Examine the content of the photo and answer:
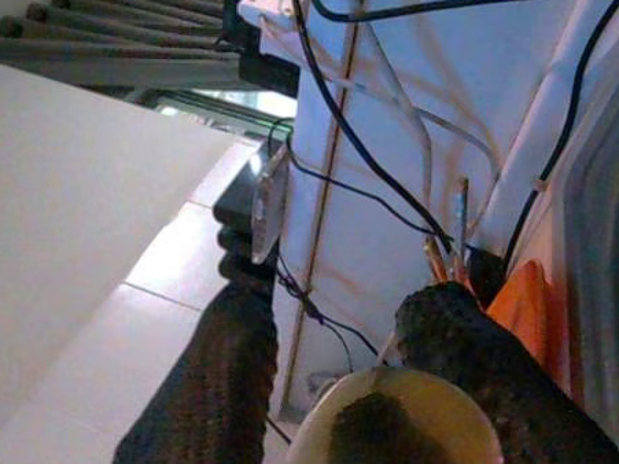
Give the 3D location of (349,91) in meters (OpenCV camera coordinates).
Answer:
(0.036, -0.129, 0.492)

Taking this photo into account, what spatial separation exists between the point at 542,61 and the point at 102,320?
2.743 feet

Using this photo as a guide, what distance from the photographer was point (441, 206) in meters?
0.548

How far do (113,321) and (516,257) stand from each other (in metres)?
0.733

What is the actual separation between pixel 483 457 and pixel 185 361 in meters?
0.041

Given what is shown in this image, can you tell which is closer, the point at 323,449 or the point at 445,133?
the point at 323,449

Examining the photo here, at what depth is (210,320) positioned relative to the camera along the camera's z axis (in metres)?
0.087

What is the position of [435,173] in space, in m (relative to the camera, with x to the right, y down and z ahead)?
(0.122, -0.057, 0.528)

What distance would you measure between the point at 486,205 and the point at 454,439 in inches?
19.65

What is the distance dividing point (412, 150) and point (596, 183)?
0.605ft

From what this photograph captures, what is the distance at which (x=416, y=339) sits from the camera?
92 mm

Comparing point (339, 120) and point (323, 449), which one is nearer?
point (323, 449)

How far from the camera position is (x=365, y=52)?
0.466m

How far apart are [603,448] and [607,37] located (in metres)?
0.410

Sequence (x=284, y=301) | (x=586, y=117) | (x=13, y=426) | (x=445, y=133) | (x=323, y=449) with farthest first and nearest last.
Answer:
(x=13, y=426), (x=284, y=301), (x=445, y=133), (x=586, y=117), (x=323, y=449)

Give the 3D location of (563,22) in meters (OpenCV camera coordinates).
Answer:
(0.193, -0.160, 0.406)

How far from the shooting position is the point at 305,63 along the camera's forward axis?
464 millimetres

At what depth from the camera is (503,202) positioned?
524 millimetres

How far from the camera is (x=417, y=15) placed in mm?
433

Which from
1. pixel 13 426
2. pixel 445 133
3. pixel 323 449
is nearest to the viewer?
pixel 323 449

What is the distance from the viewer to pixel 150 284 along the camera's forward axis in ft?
3.420

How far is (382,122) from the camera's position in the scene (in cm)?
50.6
